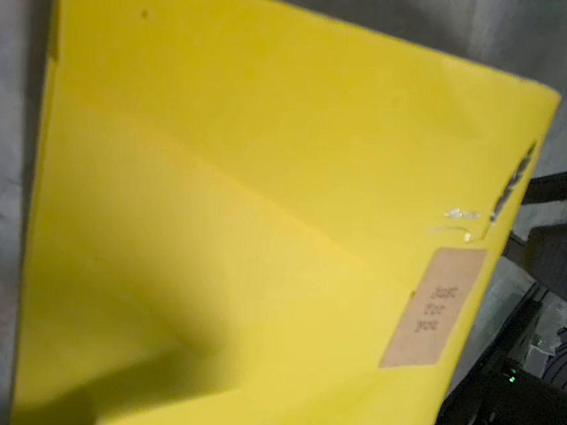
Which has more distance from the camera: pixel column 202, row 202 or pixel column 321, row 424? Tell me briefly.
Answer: Pixel column 321, row 424, it's more distant.
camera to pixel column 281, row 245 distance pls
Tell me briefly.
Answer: 107 millimetres.
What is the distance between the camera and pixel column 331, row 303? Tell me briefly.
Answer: Pixel column 331, row 303 sits about 127 millimetres away.
